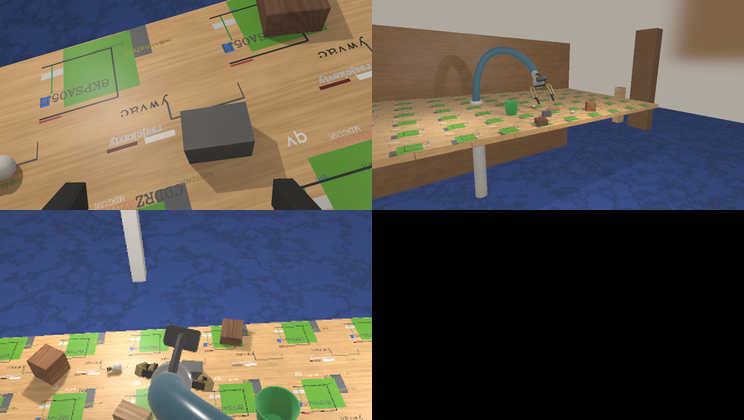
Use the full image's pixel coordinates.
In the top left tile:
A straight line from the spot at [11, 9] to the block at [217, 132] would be 1905mm long.
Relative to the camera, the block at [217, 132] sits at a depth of 180mm.
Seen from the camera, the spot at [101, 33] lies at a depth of 1396mm.
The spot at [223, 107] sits 189mm from the camera.
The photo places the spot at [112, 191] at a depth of 202mm.
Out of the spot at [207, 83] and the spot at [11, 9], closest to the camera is the spot at [207, 83].
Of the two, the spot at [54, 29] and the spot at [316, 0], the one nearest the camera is the spot at [316, 0].
